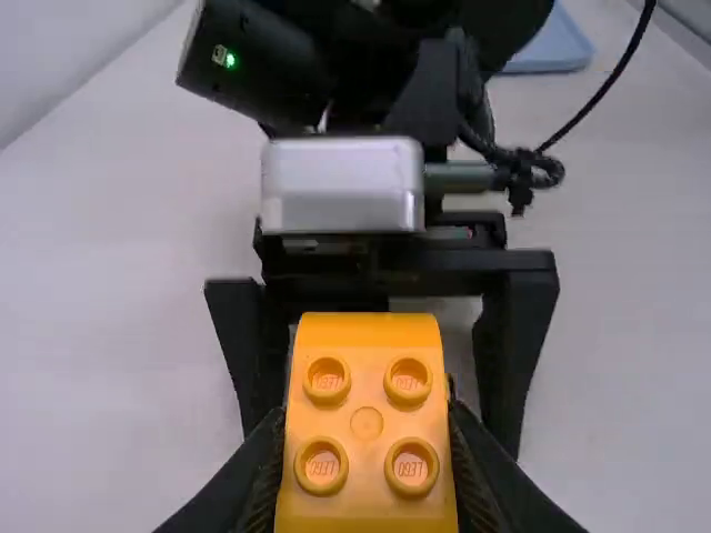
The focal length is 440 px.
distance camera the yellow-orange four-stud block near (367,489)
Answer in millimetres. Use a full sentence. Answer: The yellow-orange four-stud block near (367,489) has a depth from the camera of 77 millimetres.
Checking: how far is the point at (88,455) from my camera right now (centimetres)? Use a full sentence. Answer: The point at (88,455) lies at roughly 19.2 centimetres from the camera.
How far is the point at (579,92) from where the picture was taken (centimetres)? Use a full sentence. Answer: Seen from the camera, the point at (579,92) lies at a depth of 40.0 centimetres.
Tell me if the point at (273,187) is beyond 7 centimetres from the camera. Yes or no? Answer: Yes
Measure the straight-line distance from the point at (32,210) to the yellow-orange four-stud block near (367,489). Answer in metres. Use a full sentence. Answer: Between the point at (32,210) and the yellow-orange four-stud block near (367,489), the distance is 0.371 metres.
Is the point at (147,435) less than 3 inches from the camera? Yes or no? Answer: No
